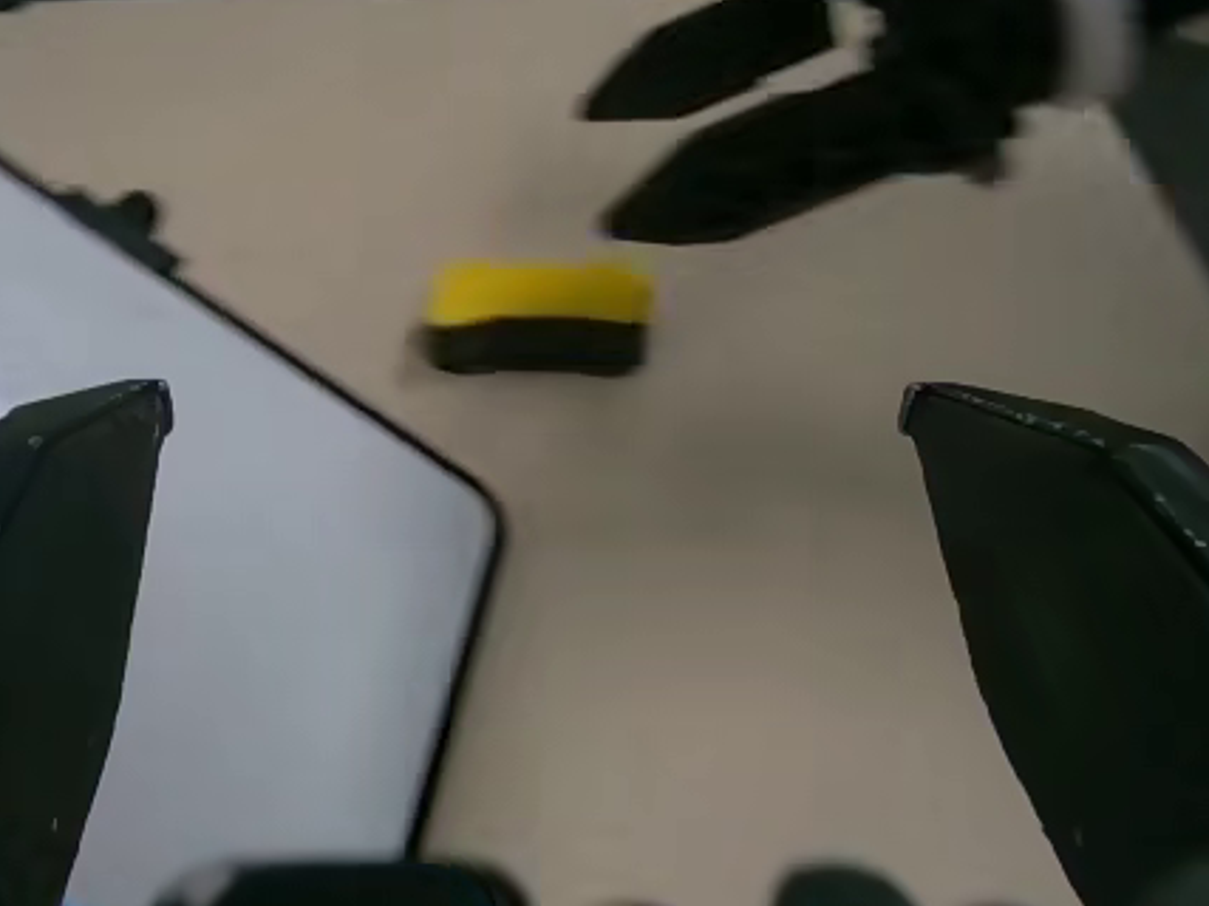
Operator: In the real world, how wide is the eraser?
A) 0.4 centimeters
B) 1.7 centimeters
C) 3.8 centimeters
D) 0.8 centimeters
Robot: C)
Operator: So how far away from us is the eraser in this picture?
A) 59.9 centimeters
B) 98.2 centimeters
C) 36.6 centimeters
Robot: C)
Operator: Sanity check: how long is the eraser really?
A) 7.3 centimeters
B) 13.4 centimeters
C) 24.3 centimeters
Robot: A)
